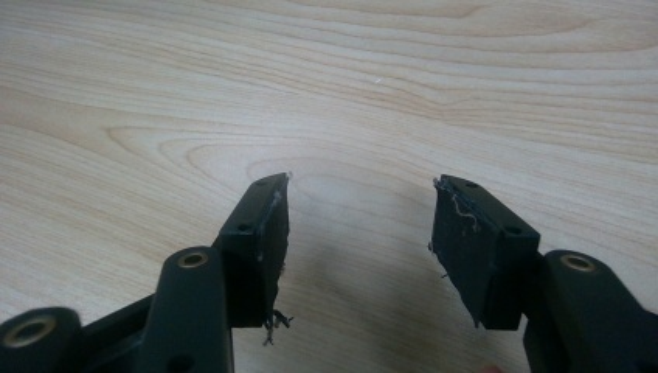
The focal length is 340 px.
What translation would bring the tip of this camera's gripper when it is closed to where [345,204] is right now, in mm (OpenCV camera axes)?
(-2, 0, 16)

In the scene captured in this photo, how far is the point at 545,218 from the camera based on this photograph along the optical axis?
0.118 metres

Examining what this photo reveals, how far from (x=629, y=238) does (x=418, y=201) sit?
7.0 cm

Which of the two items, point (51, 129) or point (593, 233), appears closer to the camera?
point (593, 233)

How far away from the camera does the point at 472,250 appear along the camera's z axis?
3.05 inches

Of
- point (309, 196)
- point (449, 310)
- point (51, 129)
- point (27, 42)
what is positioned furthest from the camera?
point (27, 42)

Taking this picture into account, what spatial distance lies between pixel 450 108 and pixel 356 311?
0.094m

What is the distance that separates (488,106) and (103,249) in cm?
16.6

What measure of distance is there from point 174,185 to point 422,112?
110mm

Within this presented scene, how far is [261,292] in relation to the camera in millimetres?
74

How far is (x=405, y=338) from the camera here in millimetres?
104

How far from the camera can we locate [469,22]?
17.2 cm

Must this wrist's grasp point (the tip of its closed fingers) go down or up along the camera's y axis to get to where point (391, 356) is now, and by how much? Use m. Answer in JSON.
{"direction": "down", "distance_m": 0.045}

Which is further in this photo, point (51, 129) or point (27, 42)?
point (27, 42)

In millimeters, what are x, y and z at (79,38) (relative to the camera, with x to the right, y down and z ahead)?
(-147, -87, 198)

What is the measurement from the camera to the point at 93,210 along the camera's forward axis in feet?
0.451

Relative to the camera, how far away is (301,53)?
173 mm

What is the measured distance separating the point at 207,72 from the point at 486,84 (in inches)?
5.33

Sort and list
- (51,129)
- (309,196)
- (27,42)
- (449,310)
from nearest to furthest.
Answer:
(449,310)
(309,196)
(51,129)
(27,42)

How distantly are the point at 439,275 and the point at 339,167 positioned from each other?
2.19 inches

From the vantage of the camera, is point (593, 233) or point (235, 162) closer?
point (593, 233)

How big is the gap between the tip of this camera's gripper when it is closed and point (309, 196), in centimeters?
2.5

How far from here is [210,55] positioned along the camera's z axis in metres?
0.179

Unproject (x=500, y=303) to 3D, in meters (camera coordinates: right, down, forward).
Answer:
(0.037, 0.025, 0.072)

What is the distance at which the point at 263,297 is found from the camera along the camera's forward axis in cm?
7.4

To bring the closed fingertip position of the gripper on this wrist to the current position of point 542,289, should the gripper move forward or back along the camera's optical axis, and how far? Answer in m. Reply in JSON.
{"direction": "back", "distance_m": 0.048}

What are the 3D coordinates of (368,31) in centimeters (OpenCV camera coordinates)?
(2.1, -8.0, 17.6)
